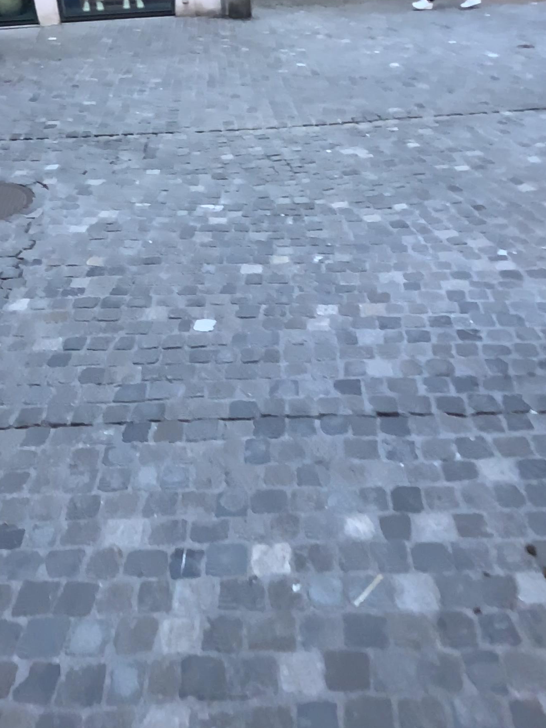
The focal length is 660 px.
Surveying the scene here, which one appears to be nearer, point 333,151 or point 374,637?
point 374,637

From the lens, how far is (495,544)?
1623 millimetres

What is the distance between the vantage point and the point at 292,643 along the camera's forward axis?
1.41 m

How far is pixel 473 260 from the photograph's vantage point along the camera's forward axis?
2.97 metres

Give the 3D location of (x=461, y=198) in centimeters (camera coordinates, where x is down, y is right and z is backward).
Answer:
(-92, 104, -363)

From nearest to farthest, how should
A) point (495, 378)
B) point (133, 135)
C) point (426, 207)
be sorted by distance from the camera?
1. point (495, 378)
2. point (426, 207)
3. point (133, 135)

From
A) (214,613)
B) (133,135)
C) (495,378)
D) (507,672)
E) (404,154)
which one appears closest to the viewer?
(507,672)

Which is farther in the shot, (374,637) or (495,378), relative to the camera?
(495,378)

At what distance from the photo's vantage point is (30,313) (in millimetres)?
2696

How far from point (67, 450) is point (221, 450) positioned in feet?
1.50

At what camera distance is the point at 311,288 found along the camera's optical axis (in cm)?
279

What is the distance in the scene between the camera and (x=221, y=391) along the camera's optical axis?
2.20 m

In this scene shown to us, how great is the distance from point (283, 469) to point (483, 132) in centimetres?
374

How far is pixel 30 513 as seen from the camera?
69.0 inches

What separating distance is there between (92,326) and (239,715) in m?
1.67

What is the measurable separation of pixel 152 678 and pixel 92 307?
169cm

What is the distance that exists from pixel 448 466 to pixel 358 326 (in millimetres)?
806

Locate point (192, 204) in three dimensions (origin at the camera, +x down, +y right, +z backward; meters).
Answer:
(-0.89, -0.45, -3.66)

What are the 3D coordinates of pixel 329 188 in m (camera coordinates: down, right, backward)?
(-1.02, 0.33, -3.82)

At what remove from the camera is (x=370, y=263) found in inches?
117

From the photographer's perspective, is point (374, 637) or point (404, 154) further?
point (404, 154)

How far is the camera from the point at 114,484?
6.05 feet

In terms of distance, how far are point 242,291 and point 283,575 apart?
4.83 feet
